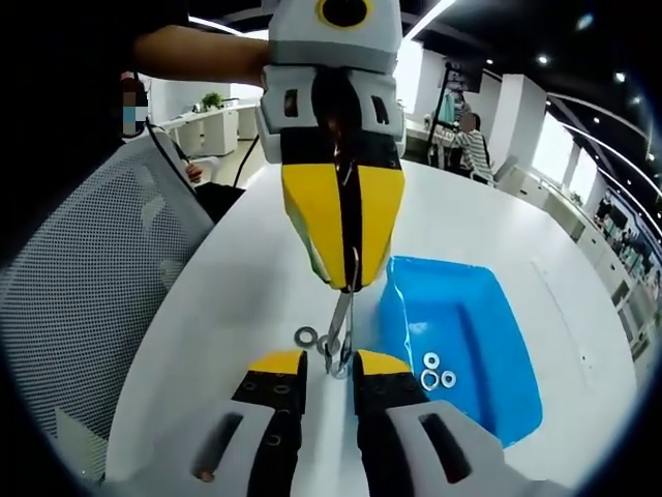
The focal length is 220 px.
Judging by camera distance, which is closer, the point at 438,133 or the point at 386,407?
the point at 386,407

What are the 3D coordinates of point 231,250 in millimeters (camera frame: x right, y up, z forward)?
(-121, 4, 241)

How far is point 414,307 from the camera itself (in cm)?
20.5

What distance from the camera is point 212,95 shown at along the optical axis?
2440mm

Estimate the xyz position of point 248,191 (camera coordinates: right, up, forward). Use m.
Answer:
(-0.150, 0.111, 0.361)

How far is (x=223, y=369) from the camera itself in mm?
139

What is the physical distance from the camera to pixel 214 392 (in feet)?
0.398

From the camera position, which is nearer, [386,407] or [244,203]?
[386,407]

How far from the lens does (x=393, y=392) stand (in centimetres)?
6.9

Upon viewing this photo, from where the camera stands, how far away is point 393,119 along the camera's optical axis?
0.094 meters

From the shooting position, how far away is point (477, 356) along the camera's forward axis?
161 millimetres

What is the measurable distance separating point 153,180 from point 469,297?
38.6 centimetres

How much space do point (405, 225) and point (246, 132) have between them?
4.113m

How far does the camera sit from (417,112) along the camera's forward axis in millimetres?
3285

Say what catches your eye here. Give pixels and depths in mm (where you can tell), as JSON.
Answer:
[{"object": "mesh chair", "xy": [94, 291]}, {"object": "blue container", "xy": [471, 312], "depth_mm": 197}]

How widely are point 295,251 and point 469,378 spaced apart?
0.756 ft

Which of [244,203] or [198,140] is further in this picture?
[198,140]

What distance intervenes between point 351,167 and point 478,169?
2.208 m
